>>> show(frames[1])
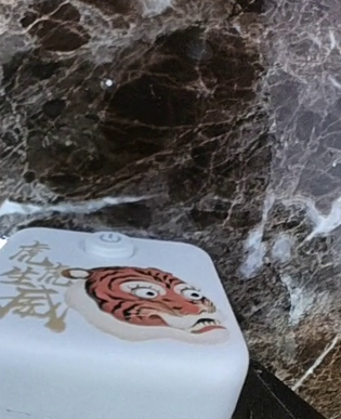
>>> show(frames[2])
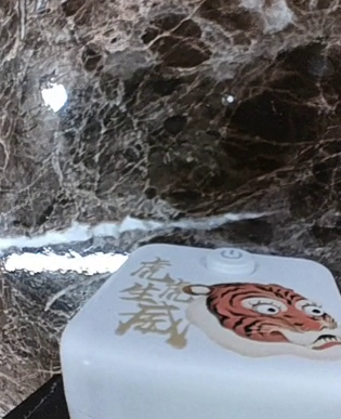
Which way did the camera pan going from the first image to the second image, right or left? Left.
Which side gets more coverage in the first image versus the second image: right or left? Right.
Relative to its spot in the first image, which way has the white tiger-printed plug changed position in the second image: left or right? Right.
